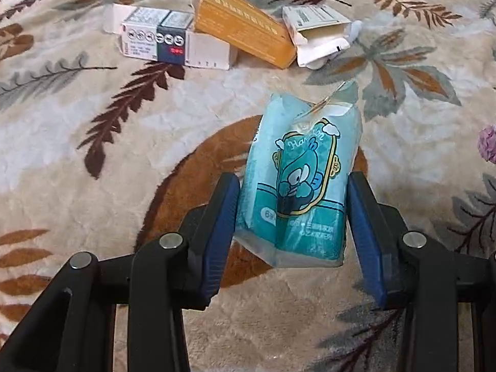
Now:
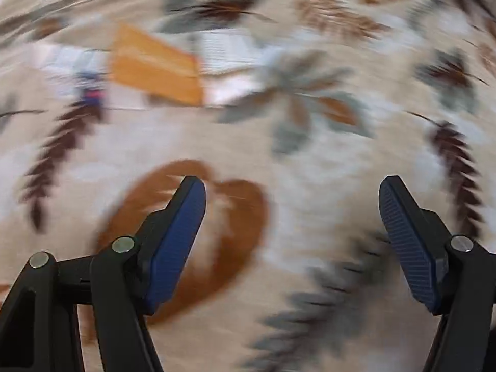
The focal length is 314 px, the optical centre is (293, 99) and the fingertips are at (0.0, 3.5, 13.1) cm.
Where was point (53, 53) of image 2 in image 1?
[133, 12]
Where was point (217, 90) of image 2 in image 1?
[309, 49]
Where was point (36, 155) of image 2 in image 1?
[104, 104]
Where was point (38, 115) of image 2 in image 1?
[110, 71]
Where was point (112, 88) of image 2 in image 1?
[194, 48]
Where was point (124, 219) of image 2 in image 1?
[200, 166]
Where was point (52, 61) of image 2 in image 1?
[132, 19]
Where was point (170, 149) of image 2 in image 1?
[255, 105]
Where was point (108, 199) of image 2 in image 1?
[183, 147]
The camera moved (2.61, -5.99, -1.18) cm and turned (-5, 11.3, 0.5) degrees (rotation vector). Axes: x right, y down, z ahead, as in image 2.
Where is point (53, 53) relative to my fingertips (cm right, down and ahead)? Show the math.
In image 1: (133, 12)
Lens distortion: large, but it mostly cancels out here
Without the rotation = (133, 12) rotated by (5, -11.3, -0.5) degrees = (37, -31)
Parallax in y = -31 - 53 = -84 px
Pixels from centre = -31 - 99 = -130 px
Depth = (focal length · move down - pixels from centre · move ahead) / parallax = (314 · (-5.99) - (-130) · (-1.18)) / (-84) = (-1880.86 - 153.4) / (-84) = -2034.26 / (-84) = 24.2 cm
Right of the camera ≈ -23.7 cm
Down from the camera ≈ -4.6 cm
Offset = (right, down, depth) - fingertips = (-23.7, -4.6, 24.2) - (0.0, 3.5, 13.1) = (-23.7, -8.1, 11.1) cm
Between the fingers? no
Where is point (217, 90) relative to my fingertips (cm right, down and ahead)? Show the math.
In image 1: (309, 49)
Lens distortion: small
Without the rotation = (309, 49) rotated by (5, -11.3, -0.5) degrees = (246, 20)
Parallax in y = 20 - 90 = -70 px
Pixels from centre = 20 - 99 = -79 px
Depth = (focal length · move down - pixels from centre · move ahead) / parallax = (314 · (-5.99) - (-79) · (-1.18)) / (-70) = (-1880.86 - 93.22) / (-70) = -1974.08 / (-70) = 28.2 cm
Right of the camera = (x - centre x) · depth / focal length = (217 - 293) · 28.2 / 314 = -6.8 cm
Down from the camera = (y - centre y) · depth / focal length = (90 - 99) · 28.2 / 314 = -0.8 cm
Offset = (right, down, depth) - fingertips = (-6.8, -0.8, 28.2) - (0.0, 3.5, 13.1) = (-6.8, -4.3, 15.1) cm
Between the fingers? no
